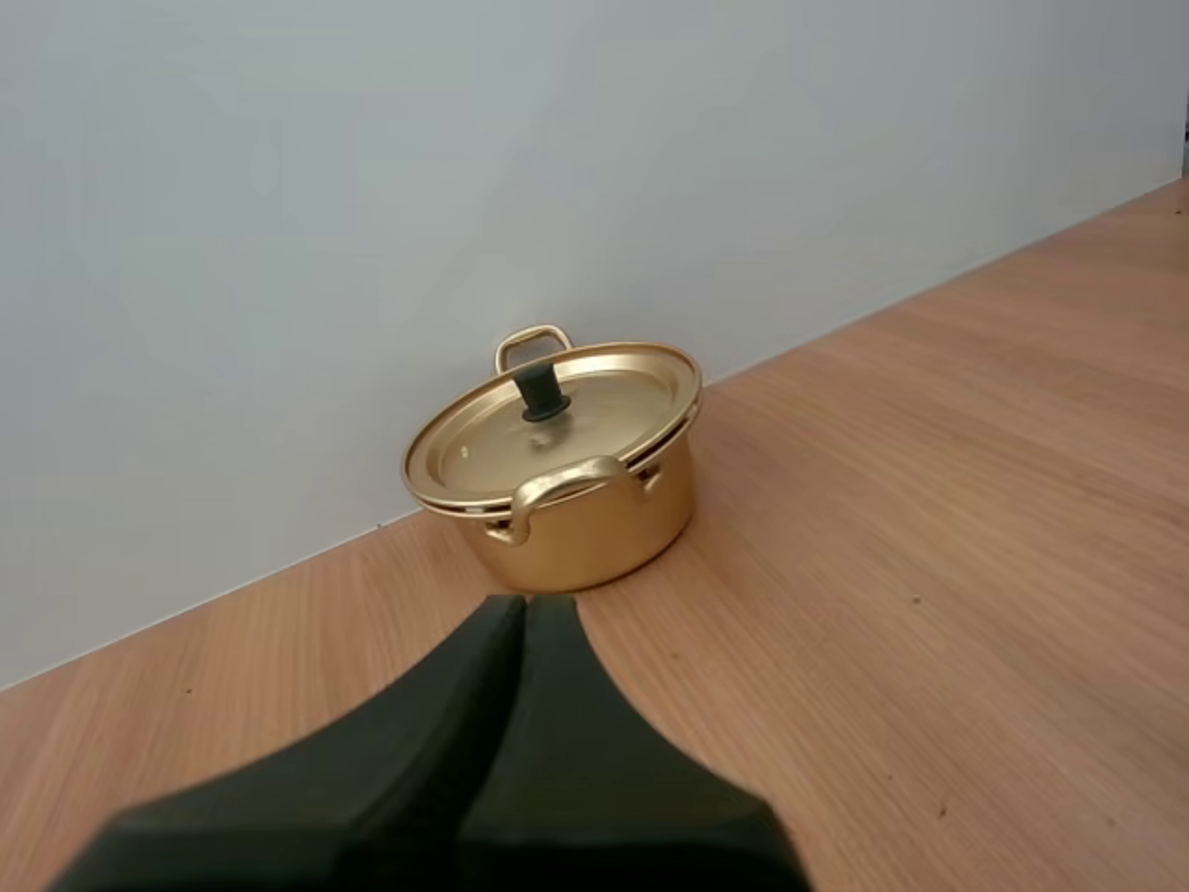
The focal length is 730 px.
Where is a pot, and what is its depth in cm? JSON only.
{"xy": [567, 515], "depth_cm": 33.2}
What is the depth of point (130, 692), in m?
0.41
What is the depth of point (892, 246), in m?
0.56
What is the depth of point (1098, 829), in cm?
21.0
